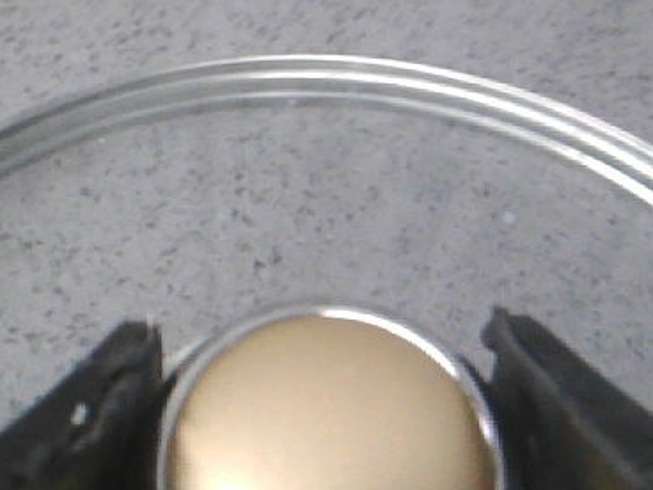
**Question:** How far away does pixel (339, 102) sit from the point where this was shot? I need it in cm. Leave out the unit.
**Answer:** 23.7

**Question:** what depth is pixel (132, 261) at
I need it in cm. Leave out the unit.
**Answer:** 20.5

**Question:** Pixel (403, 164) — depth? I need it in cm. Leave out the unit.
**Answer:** 22.9

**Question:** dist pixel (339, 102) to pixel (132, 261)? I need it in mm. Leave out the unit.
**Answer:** 73

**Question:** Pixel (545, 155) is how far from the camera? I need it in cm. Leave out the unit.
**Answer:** 23.4

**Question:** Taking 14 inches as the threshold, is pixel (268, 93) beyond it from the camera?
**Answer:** No.

